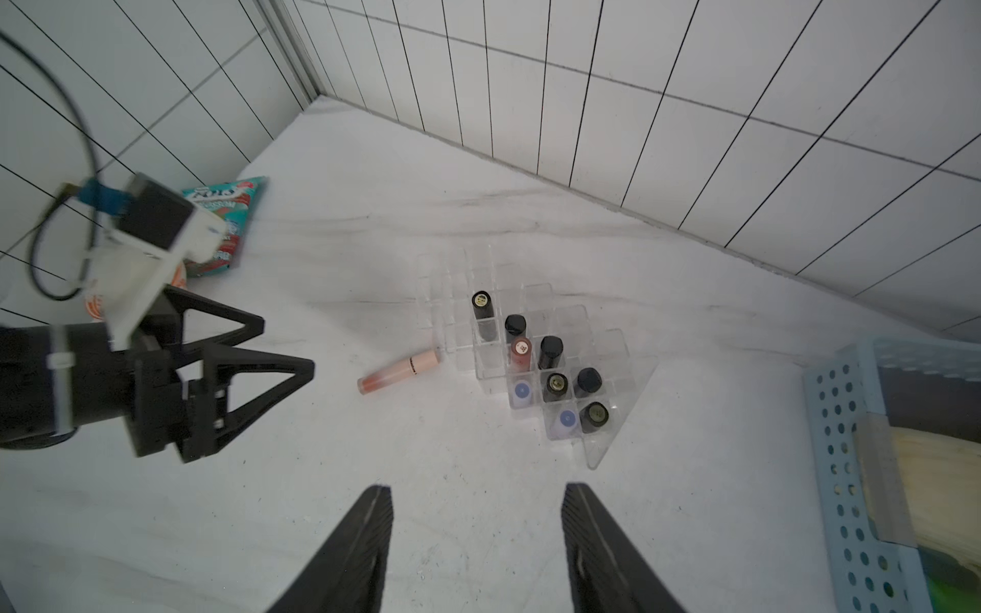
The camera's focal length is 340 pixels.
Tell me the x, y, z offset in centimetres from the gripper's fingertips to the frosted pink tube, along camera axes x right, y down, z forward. (-6.3, 0.8, 29.0)
